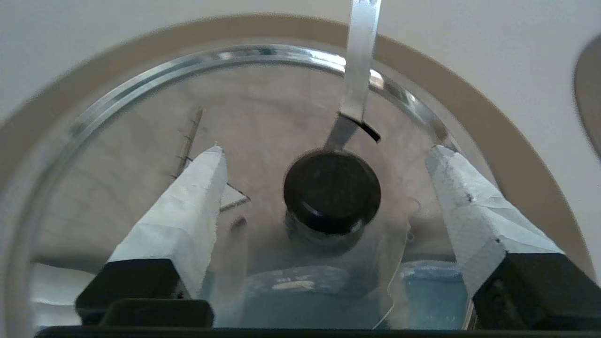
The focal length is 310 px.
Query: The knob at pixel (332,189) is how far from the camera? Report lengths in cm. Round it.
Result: 14 cm
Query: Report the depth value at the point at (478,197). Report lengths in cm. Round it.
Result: 9 cm
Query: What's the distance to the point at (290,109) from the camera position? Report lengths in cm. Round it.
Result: 19 cm
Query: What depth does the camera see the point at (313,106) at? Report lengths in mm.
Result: 193 mm
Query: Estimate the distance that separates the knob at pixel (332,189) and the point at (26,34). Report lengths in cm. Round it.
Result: 25 cm
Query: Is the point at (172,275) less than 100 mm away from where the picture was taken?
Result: Yes
